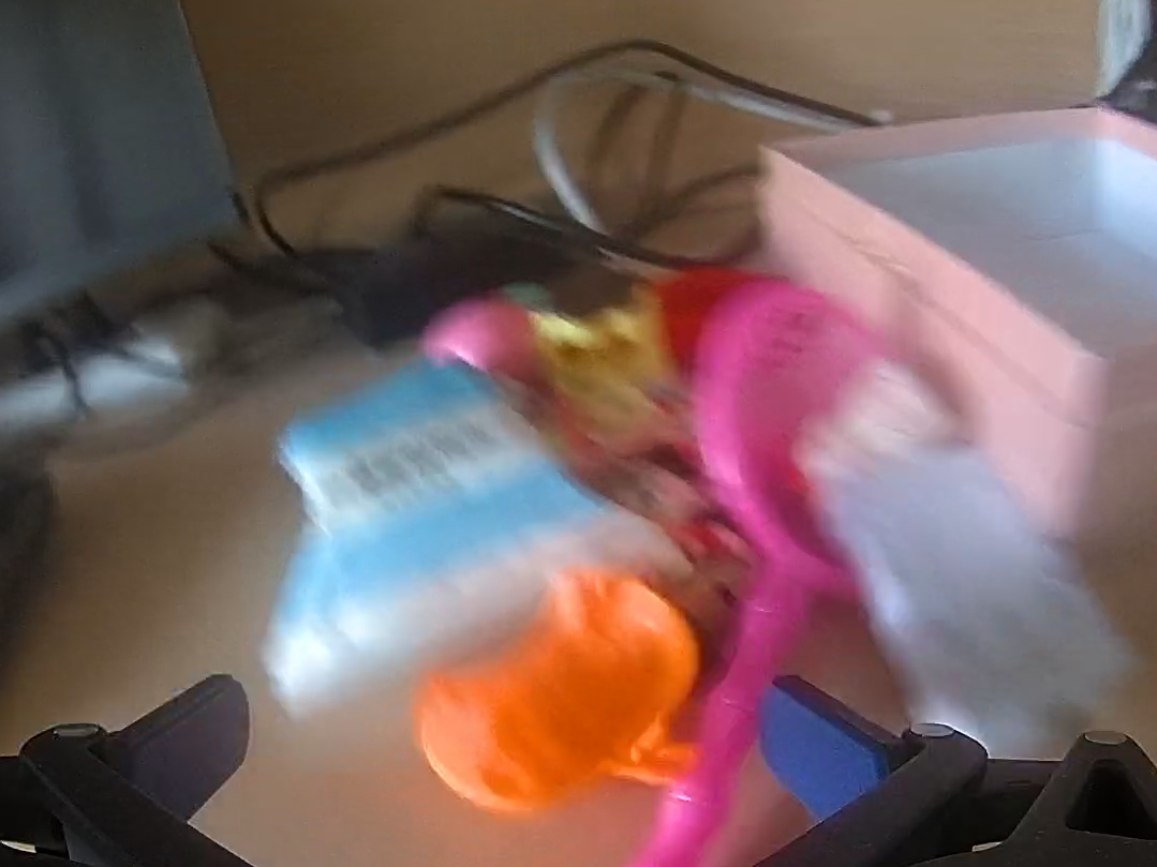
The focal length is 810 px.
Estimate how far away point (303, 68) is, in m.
0.366
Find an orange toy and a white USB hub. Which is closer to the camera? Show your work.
Orange toy: pixel (552, 700), depth: about 16.1 cm
White USB hub: pixel (176, 337), depth: about 38.6 cm
Comparison: 16.1 < 38.6
Closer: orange toy
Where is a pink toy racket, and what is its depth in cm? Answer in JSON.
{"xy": [767, 421], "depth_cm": 20.1}
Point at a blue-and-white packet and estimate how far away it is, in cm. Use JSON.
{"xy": [413, 486], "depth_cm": 19.8}
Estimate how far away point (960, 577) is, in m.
0.159
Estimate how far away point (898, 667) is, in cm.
16.1
